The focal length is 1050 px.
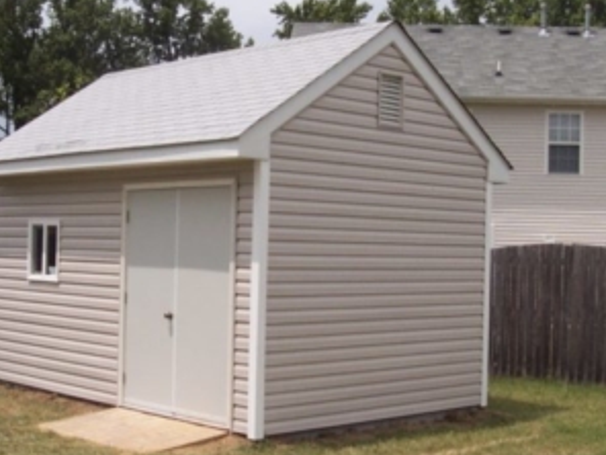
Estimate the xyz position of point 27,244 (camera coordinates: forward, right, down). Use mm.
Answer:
(12330, -3243, 206)

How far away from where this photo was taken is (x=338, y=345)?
1006 cm

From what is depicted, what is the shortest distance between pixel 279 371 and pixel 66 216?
11.9 ft

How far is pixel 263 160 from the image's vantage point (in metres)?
9.40

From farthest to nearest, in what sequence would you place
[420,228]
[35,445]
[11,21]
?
1. [11,21]
2. [420,228]
3. [35,445]

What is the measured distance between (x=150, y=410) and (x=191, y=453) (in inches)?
65.1

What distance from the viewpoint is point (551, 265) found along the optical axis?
1459 cm

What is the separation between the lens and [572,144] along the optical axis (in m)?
22.1

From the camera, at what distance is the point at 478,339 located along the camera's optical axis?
11708 mm

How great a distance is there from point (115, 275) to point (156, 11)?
177 ft

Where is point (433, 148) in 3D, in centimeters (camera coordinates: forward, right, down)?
(1108, 136, -82)

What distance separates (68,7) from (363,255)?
53.8m

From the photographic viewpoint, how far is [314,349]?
9.83m

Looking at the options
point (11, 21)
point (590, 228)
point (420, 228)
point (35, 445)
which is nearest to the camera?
point (35, 445)

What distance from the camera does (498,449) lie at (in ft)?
31.3

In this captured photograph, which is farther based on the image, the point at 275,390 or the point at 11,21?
the point at 11,21

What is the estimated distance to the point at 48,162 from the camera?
11603mm

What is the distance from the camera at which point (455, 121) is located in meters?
11.3

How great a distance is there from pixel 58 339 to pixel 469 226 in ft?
15.7

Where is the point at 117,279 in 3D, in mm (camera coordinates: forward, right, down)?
(10952, -1938, 547)

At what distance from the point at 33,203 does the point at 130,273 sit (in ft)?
7.23

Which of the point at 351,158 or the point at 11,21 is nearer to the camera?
the point at 351,158

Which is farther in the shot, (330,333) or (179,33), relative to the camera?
(179,33)
